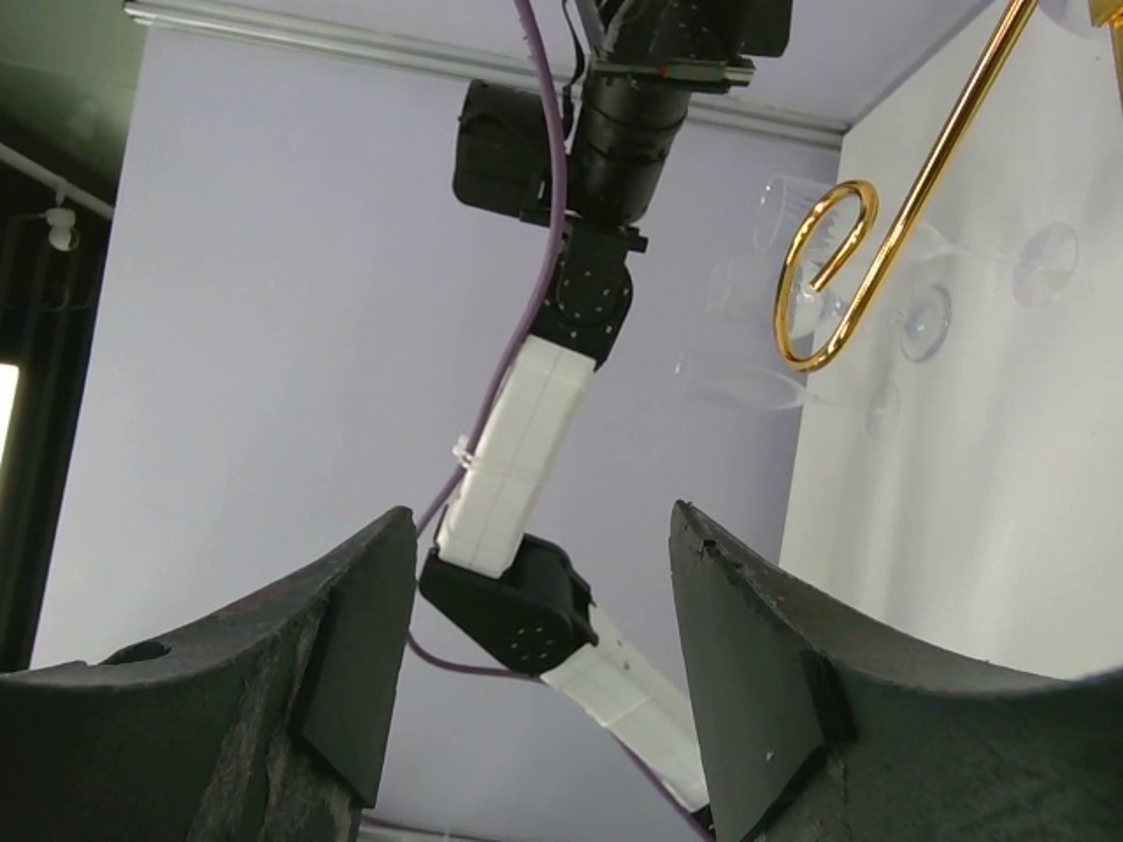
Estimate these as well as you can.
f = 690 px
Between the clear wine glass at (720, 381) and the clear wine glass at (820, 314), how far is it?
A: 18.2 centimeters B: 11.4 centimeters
B
